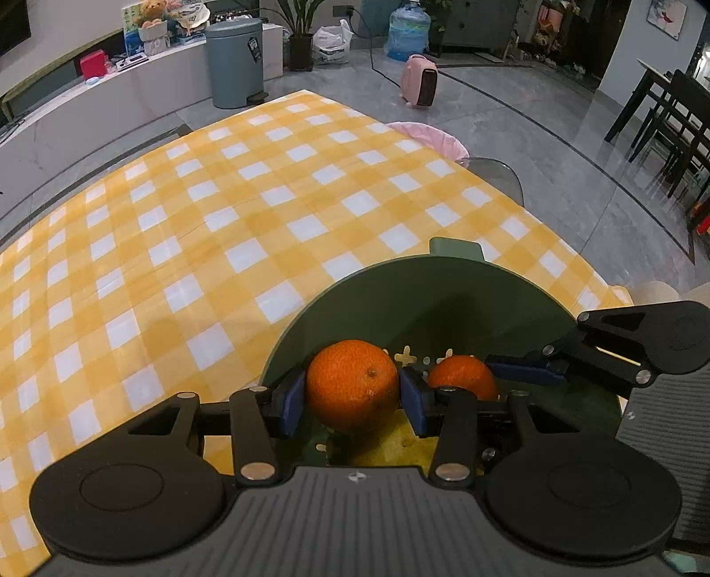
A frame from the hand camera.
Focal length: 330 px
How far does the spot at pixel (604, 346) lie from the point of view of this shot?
13.7 cm
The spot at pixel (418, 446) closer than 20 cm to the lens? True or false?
true
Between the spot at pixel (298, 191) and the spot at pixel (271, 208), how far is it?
3.6 cm
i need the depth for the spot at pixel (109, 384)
19.4 cm
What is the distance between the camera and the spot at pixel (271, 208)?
30.3 cm
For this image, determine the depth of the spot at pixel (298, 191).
32.0 cm
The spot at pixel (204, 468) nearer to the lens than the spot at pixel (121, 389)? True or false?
true
